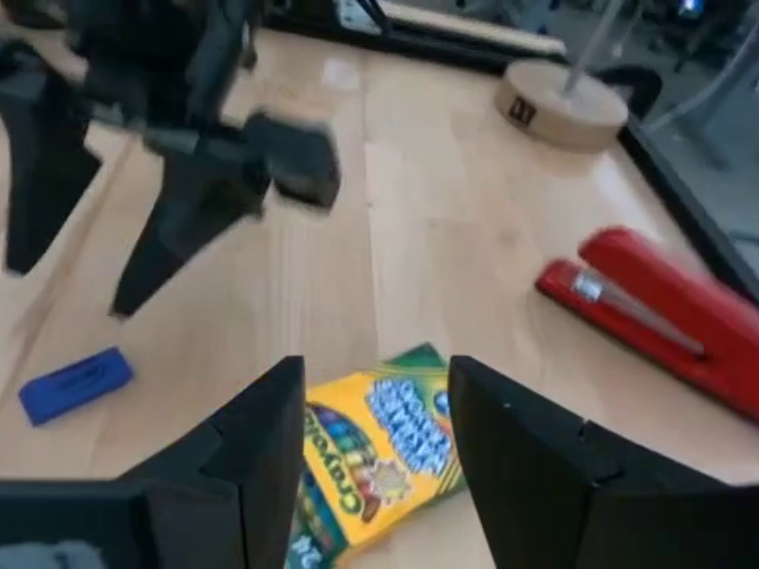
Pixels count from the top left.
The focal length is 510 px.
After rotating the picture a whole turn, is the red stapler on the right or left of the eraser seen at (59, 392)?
right

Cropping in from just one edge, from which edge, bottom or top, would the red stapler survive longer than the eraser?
bottom

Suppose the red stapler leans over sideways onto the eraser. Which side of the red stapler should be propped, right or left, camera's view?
left

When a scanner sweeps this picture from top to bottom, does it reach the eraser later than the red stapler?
yes

